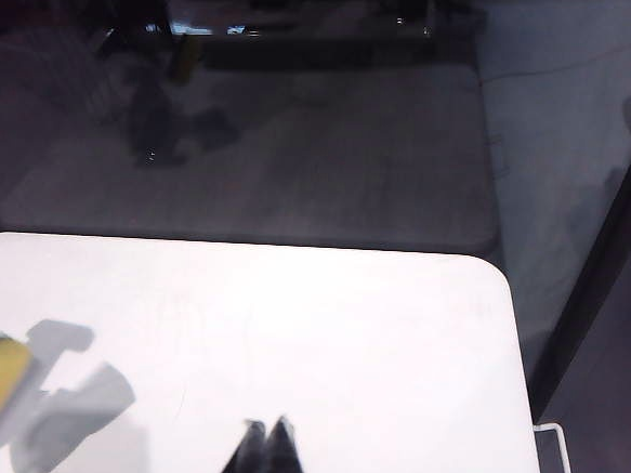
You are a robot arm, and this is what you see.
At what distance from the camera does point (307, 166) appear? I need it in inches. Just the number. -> 21.8
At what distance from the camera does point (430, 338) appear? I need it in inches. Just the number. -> 21.1
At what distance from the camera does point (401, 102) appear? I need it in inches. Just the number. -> 18.9
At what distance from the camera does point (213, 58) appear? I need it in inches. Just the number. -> 18.6
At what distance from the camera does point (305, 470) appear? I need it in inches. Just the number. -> 17.7
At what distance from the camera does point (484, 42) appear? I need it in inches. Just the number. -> 16.9
